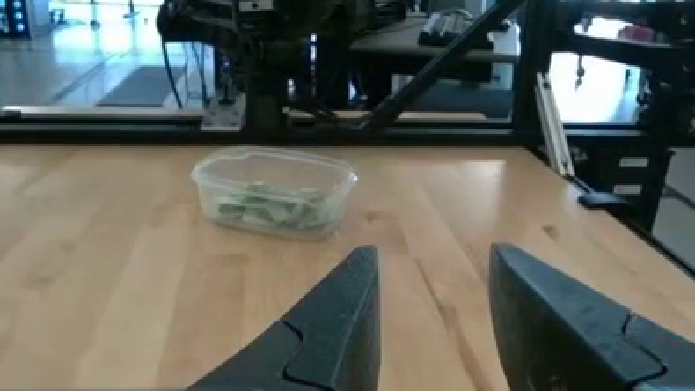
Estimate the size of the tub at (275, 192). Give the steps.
True size ~ 13.9 cm
Edges: (193, 182), (347, 199)
Size in the image = sqrt((347 - 193)**2 + (199 - 182)**2) = 155 px
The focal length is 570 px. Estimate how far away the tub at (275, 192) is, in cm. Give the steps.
Depth = focal length * true size / size in the image = 570 * 13.9 / 155 = 51.1 cm
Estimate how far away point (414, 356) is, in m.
0.366
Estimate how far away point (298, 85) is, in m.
0.765
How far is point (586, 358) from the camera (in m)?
0.067
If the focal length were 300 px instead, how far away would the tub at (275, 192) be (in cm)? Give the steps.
Depth = focal length * true size / size in the image = 300 * 13.9 / 155 = 26.9 cm
